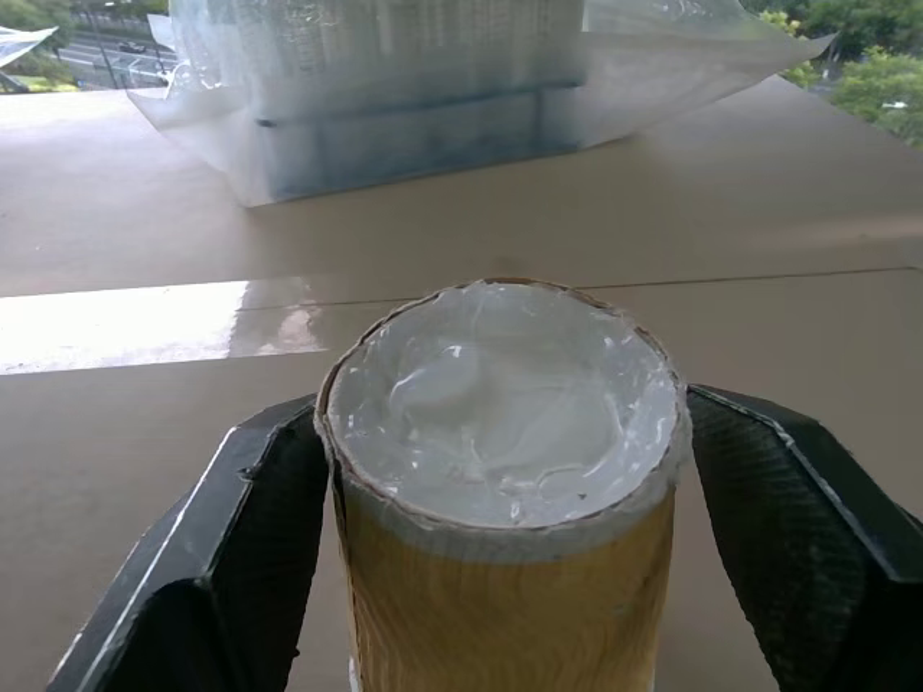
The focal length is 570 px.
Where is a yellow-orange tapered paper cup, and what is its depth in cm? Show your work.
Pixel: (506, 476)
Opposite edges: (332, 485), (675, 485)
Size in pixels = 675 − 332 = 343 px
Physical size ≈ 4.6 cm
Depth = focal length × physical size / size in pixels = 570 × 4.6 / 343 = 7.6 cm
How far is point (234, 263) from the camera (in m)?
0.28
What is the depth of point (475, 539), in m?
0.07
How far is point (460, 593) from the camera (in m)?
0.07
